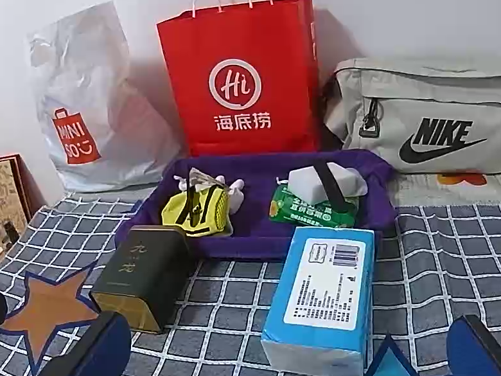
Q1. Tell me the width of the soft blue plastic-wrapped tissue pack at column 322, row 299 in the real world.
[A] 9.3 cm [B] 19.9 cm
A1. A

